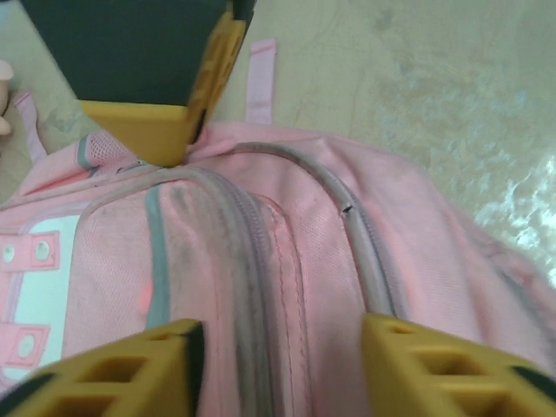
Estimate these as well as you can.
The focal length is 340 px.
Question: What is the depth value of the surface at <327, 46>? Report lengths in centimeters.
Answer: 30.4 centimeters

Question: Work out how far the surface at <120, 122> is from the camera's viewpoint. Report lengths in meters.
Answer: 0.104 meters

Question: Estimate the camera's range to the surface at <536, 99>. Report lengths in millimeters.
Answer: 230 millimeters

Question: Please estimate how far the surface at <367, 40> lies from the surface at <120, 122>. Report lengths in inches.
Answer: 10.1 inches

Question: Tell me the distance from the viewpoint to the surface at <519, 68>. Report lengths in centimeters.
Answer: 24.0 centimeters

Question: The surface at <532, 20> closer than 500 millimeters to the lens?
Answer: yep

